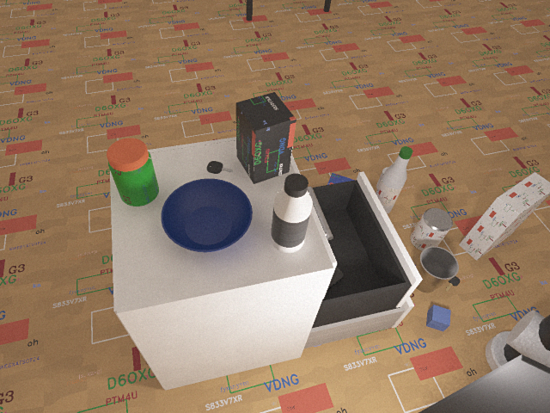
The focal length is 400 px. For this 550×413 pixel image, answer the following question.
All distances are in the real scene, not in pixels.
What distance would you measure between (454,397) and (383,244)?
11.75 inches

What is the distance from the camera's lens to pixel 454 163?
133.7 cm

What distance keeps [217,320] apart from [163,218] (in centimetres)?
18.4

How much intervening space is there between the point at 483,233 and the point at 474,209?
0.190 metres

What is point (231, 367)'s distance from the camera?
2.773 ft

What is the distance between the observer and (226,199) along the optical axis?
0.630 metres

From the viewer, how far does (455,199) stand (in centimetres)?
124.1

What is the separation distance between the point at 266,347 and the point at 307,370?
16.3 cm

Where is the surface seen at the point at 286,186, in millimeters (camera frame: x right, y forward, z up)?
(14, 502, 25)

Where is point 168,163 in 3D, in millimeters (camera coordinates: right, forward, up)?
(-186, 688, 75)

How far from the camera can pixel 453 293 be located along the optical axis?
104.5 centimetres

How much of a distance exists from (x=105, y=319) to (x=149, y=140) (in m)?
0.619

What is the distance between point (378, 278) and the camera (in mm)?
888

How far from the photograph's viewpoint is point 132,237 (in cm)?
59.3

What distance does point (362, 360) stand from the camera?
3.034 ft

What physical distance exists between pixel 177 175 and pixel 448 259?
0.707m

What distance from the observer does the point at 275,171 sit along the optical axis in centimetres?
67.3

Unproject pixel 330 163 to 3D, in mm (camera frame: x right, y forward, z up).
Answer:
(177, 1299, 138)
